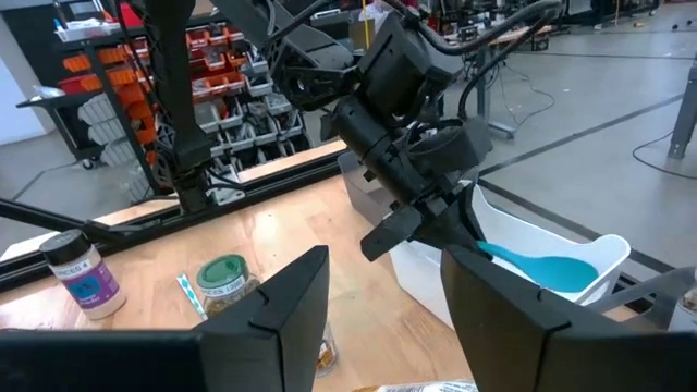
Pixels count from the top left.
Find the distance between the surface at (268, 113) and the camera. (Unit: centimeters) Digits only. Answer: 222.2
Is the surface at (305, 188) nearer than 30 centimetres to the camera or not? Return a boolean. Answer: false
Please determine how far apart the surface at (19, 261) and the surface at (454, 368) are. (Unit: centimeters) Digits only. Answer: 68.7
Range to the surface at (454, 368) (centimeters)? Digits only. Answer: 30.8
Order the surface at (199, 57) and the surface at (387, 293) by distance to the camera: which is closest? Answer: surface at (387, 293)
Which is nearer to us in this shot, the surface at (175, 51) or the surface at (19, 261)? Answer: surface at (175, 51)
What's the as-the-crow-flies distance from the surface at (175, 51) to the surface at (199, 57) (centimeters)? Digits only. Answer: 175.3
